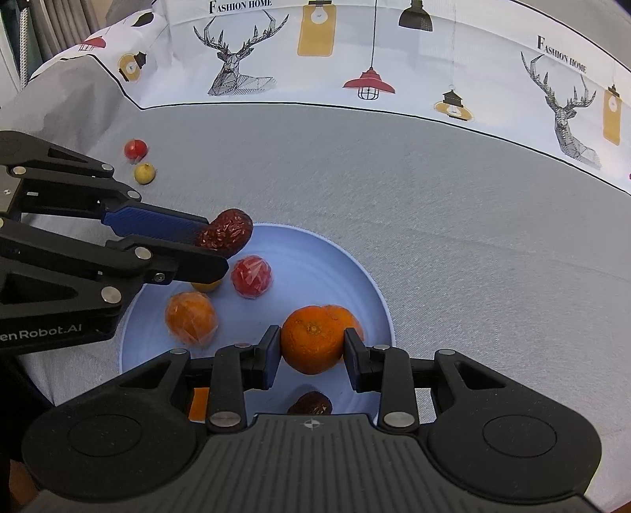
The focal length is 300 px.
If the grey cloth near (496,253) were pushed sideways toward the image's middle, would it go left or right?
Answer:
left
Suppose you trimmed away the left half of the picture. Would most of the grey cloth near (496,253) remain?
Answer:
yes
